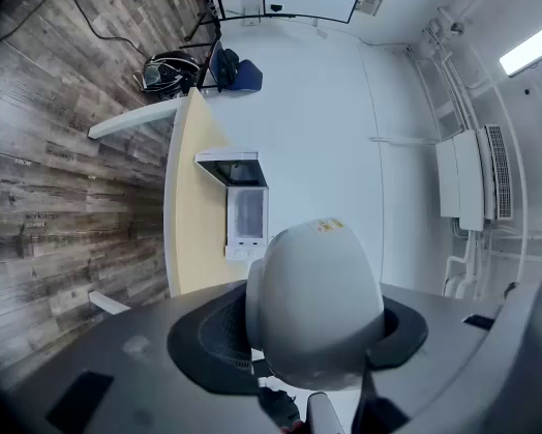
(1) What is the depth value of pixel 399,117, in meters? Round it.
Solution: ~1.22m
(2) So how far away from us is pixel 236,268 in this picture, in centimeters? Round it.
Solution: ~107cm
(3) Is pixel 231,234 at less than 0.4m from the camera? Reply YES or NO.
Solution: NO
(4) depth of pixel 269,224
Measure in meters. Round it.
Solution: ~0.86m
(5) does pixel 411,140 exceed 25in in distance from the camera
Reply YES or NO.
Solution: YES
